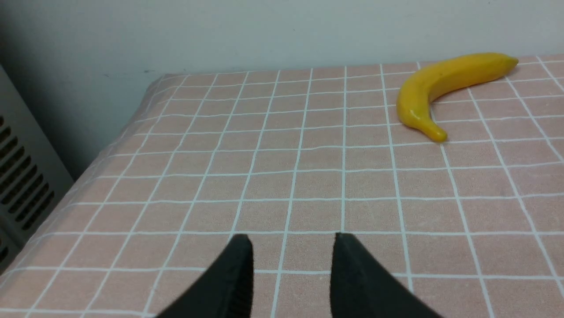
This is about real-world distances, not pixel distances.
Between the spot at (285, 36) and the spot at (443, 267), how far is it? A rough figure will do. 39 centimetres
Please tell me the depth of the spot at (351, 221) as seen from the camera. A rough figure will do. 33 centimetres
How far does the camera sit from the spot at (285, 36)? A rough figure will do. 56 centimetres
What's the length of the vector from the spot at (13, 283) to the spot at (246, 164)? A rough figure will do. 22 centimetres
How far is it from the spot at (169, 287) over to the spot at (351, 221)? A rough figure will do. 15 centimetres
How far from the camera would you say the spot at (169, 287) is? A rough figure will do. 30 centimetres
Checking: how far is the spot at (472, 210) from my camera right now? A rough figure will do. 33 centimetres
